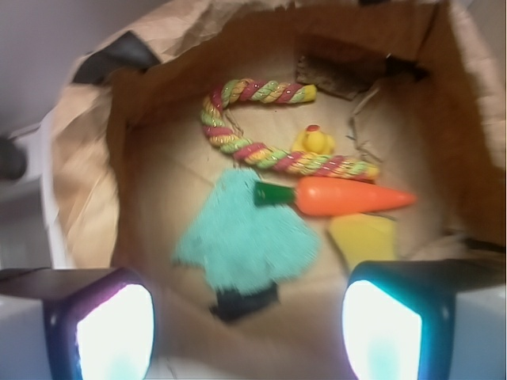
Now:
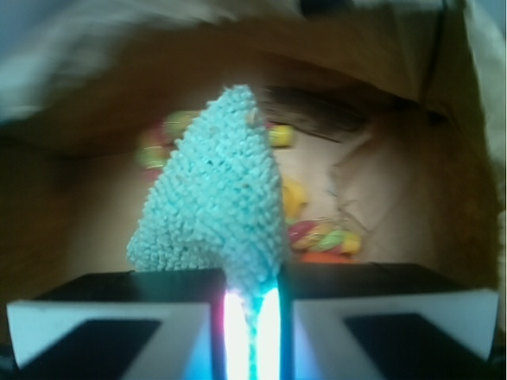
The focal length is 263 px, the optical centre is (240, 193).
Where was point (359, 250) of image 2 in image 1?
[378, 175]
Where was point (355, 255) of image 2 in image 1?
[376, 179]
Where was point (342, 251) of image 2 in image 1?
[367, 176]
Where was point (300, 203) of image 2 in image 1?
[330, 144]
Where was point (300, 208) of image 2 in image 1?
[331, 148]
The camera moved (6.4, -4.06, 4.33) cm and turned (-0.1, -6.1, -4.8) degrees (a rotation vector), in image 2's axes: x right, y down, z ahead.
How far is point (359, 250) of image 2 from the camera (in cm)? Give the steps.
Same point in image 1: (378, 175)
Lens distortion: small
Without the rotation = (378, 175) rotated by (0.1, 6.1, 4.8) degrees = (417, 187)
Parallax in y = 187 - 250 = -63 px
Pixels from centre = 187 - 193 = -6 px
Depth = (focal length * move down - pixels from centre * move ahead) / parallax = (263 * (-4.06) - (-6) * 4.33) / (-63) = (-1067.78 - (-25.98)) / (-63) = -1041.8 / (-63) = 16.5 cm
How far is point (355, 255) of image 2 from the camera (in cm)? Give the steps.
Same point in image 1: (376, 179)
Lens distortion: small
Without the rotation = (376, 179) rotated by (0.1, 6.1, 4.8) degrees = (414, 191)
Parallax in y = 191 - 255 = -64 px
Pixels from centre = 191 - 193 = -2 px
Depth = (focal length * move down - pixels from centre * move ahead) / parallax = (263 * (-4.06) - (-2) * 4.33) / (-64) = (-1067.78 - (-8.66)) / (-64) = -1059.12 / (-64) = 16.5 cm
